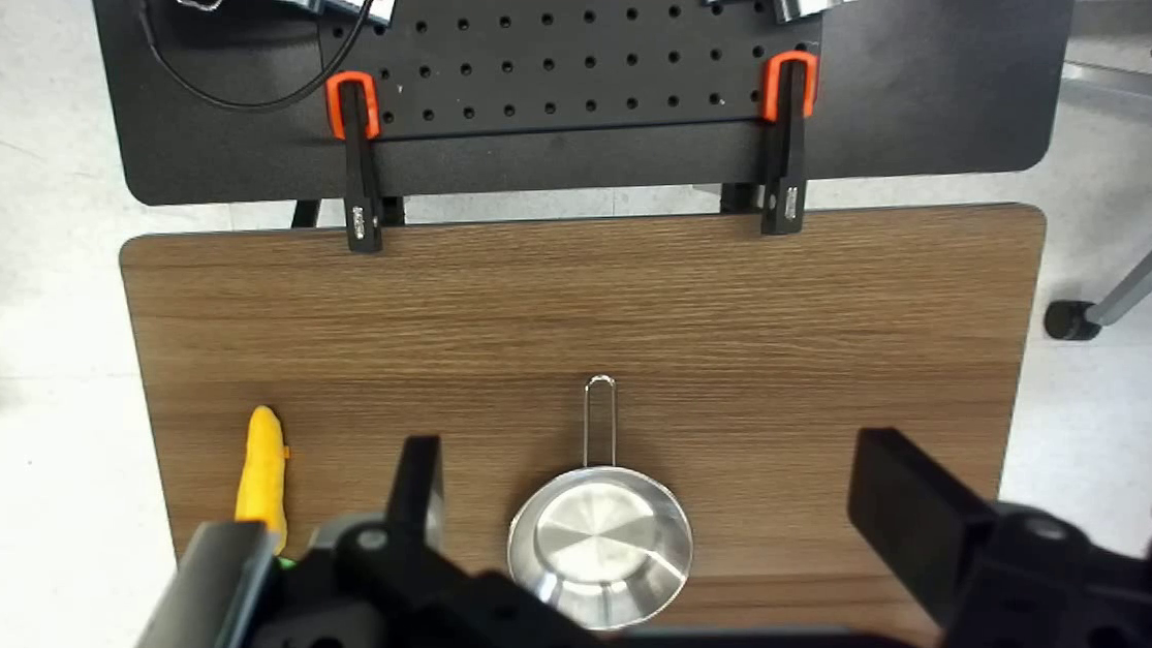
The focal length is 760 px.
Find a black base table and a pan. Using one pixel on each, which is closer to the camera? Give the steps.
Black base table: at (571, 156), depth ≈ 47.7 cm
Pan: at (598, 547), depth ≈ 58.4 cm
Comparison: 47.7 < 58.4
Closer: black base table
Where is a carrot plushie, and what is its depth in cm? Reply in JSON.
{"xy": [261, 475], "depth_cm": 52.3}
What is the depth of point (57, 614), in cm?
144.0
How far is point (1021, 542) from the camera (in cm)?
11.5
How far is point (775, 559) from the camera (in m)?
0.588
